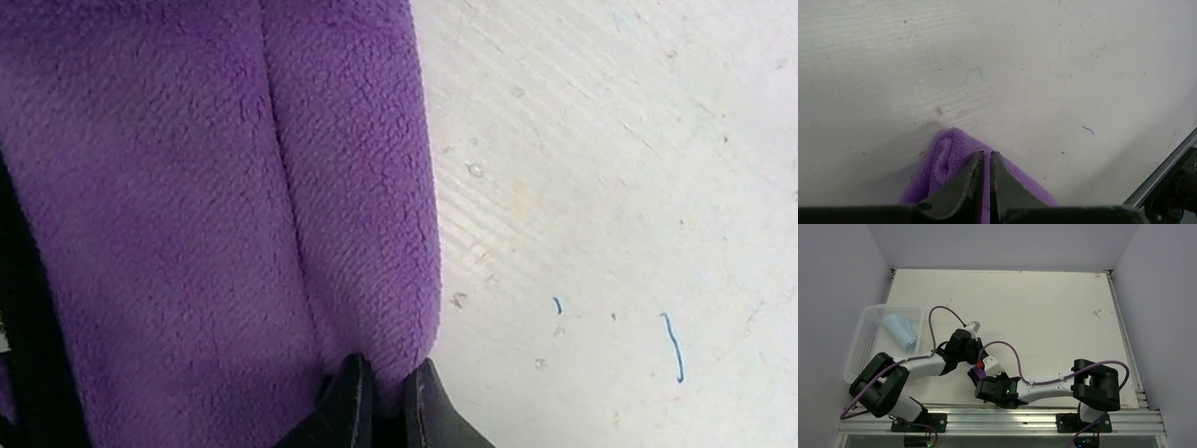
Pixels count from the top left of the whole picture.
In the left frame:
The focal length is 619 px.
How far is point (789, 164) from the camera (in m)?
0.20
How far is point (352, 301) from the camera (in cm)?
13.3
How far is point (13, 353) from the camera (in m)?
0.13
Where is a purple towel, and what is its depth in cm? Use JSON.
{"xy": [197, 149], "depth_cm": 13.2}
